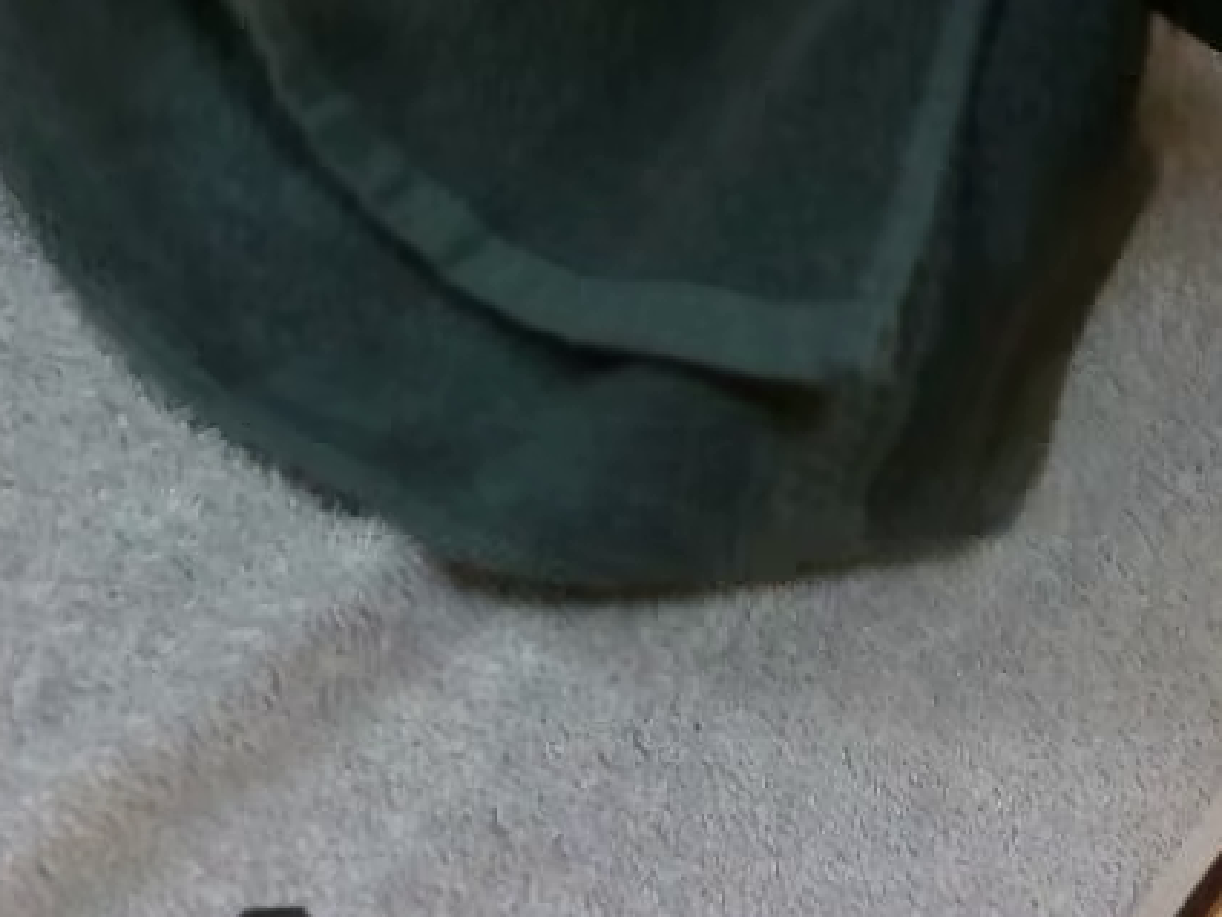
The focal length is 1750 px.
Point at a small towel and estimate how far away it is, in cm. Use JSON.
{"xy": [645, 240], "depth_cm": 34.1}
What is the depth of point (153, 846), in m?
0.279
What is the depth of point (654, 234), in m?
0.341
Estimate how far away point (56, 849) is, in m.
0.274
